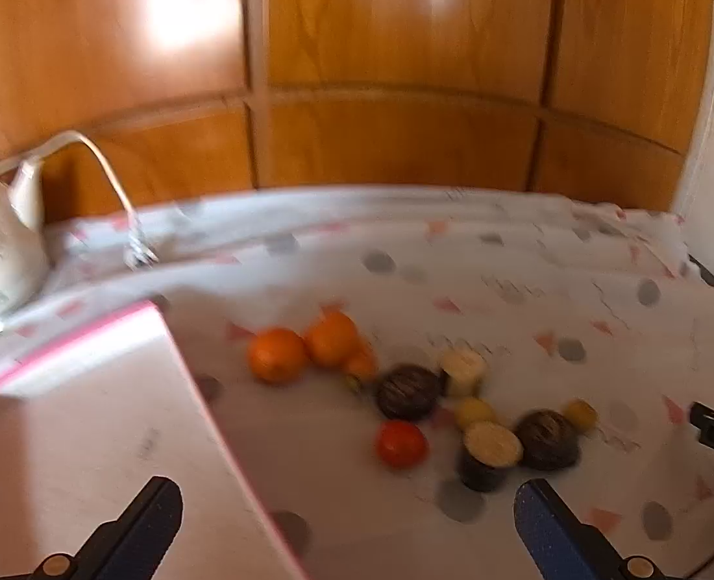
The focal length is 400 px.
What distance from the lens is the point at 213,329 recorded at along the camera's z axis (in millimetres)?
312

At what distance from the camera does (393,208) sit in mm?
478

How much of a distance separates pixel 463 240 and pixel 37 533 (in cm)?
46.3

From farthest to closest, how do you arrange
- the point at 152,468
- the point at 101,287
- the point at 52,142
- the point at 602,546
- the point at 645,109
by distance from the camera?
1. the point at 645,109
2. the point at 52,142
3. the point at 101,287
4. the point at 152,468
5. the point at 602,546

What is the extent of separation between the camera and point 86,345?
0.869 feet

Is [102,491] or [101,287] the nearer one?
[102,491]

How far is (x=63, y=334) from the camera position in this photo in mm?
280

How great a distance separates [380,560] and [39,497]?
8.66 inches

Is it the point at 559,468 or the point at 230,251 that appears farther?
the point at 230,251

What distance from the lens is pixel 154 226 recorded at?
45.0 centimetres

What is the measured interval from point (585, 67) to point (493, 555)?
615 mm

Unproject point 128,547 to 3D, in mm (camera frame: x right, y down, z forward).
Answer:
(-51, 54, 63)

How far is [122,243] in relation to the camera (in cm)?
43.7

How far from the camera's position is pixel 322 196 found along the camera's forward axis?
0.49 meters

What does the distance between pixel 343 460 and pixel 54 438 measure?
0.21 metres

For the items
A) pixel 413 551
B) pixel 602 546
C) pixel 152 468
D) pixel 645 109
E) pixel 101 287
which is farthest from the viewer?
pixel 645 109

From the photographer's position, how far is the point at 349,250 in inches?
15.89

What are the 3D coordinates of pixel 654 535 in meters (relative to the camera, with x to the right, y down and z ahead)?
(0.198, 0.146, 0.167)

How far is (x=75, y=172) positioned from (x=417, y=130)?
44.6 cm

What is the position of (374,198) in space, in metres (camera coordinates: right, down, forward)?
(0.023, -0.118, 0.500)

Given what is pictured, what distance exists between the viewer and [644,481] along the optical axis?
0.20 m

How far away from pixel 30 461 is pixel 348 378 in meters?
0.24

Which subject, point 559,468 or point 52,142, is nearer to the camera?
point 559,468
